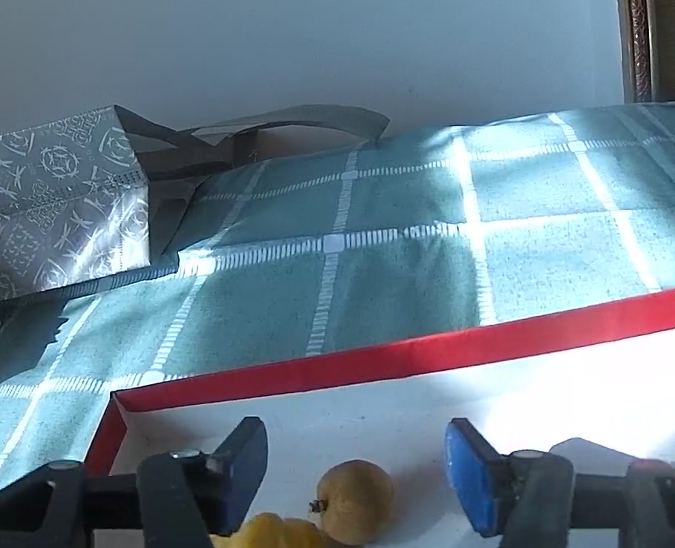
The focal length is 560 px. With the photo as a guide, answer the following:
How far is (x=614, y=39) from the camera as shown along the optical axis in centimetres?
52.0

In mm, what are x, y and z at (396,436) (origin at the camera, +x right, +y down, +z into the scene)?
(23, 64, 210)

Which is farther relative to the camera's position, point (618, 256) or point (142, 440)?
point (618, 256)

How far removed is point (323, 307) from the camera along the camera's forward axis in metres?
0.304

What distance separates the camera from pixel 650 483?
78 millimetres

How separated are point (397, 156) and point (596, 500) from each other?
0.379 m

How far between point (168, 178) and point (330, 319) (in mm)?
194

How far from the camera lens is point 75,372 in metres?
0.305

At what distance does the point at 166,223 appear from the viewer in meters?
0.395

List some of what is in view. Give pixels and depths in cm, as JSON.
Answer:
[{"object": "red-rimmed tray", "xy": [300, 369], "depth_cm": 22.5}]

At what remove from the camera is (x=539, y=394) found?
20.5 cm

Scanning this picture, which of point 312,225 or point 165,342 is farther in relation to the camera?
point 312,225

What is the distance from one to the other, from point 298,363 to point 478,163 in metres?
0.242

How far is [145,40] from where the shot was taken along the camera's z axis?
1.931 feet

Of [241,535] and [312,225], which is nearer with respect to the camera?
[241,535]

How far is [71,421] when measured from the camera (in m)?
0.271

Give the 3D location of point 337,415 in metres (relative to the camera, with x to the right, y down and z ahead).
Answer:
(0.000, 0.058, 0.223)

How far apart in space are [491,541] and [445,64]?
522 mm
